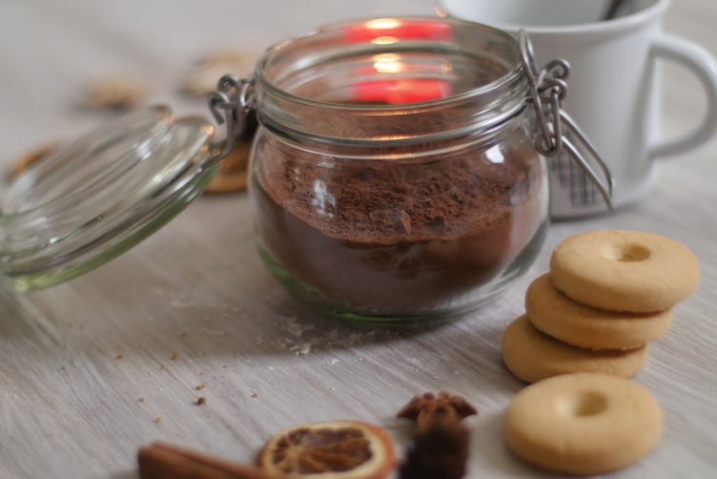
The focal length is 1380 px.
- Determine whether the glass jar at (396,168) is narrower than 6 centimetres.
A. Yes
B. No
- B
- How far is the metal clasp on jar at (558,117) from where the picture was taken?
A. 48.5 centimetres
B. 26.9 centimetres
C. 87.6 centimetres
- A
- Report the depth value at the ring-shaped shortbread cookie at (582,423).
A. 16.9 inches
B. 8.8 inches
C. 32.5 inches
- A
